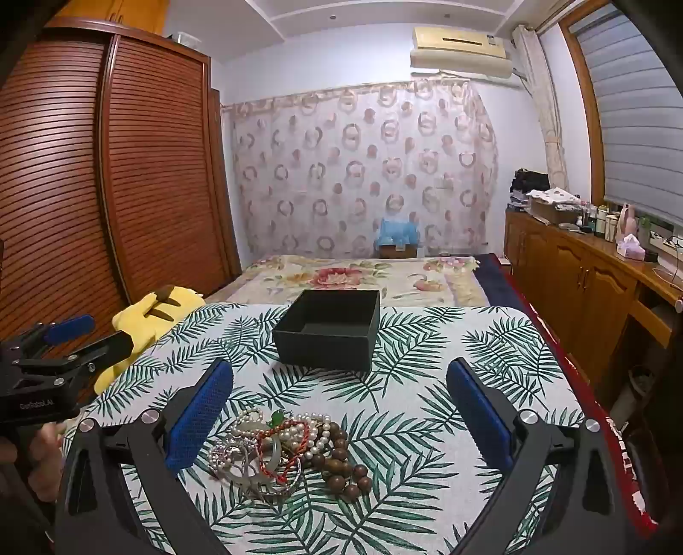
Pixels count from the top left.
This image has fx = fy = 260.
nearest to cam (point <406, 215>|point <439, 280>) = point <439, 280>
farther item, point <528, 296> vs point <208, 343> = point <528, 296>
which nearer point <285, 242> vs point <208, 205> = point <208, 205>
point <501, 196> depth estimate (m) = 1.85
